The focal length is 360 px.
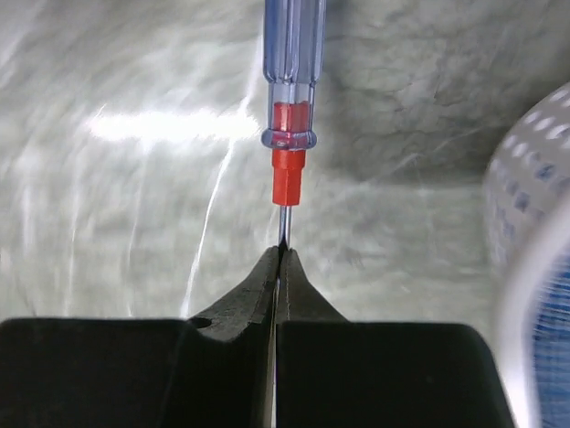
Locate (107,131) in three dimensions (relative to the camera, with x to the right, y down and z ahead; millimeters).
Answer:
(-89, -41, 181)

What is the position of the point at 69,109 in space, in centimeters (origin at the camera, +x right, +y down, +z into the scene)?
(-10.5, -5.1, 17.7)

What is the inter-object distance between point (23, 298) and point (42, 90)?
0.163 meters

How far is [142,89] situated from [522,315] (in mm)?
174

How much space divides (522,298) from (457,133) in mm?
88

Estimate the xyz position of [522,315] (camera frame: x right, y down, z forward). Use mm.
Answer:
(70, 30, 104)

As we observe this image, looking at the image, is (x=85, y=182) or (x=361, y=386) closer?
(x=361, y=386)

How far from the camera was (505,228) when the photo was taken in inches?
4.89

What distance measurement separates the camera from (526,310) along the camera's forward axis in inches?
4.03

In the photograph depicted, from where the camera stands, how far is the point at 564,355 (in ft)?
0.556

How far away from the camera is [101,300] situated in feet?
0.825

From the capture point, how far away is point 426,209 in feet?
0.608

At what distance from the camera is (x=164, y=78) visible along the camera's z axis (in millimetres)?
163

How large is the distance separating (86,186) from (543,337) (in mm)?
246

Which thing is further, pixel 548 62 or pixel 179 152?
pixel 179 152

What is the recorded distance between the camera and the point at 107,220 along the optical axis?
0.212 meters

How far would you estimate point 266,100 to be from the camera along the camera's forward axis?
6.44 inches

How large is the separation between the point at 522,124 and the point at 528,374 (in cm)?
9.3

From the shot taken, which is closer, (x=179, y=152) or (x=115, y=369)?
(x=115, y=369)

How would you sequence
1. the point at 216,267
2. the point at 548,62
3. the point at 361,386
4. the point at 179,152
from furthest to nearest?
the point at 216,267
the point at 179,152
the point at 548,62
the point at 361,386

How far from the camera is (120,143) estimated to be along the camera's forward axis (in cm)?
18.4

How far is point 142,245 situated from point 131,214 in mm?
22

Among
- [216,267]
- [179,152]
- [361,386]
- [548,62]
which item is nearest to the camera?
[361,386]
